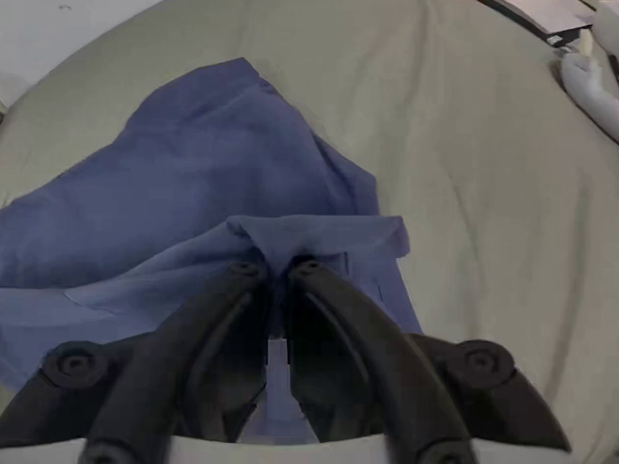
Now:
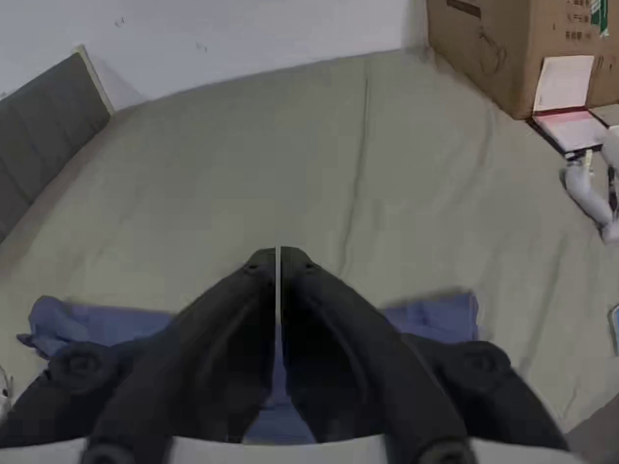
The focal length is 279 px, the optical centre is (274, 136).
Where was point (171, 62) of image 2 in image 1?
[41, 36]
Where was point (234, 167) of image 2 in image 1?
[80, 146]
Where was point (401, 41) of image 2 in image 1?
out of view
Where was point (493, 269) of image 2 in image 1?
[470, 270]
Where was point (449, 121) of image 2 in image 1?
[361, 11]
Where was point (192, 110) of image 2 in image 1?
[63, 83]
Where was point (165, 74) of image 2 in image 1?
[41, 51]
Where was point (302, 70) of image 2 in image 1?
out of view
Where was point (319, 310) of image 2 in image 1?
on the gripper
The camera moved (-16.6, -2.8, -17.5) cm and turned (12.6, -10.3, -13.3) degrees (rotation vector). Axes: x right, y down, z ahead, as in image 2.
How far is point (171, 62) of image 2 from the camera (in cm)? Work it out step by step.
Same point in image 1: (41, 36)
Lens distortion: too large to triangulate
Depth by eye ≈ 114.0 cm
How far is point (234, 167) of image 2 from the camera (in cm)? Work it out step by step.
Same point in image 1: (80, 146)
Lens distortion: too large to triangulate
Depth by eye ≈ 61.4 cm
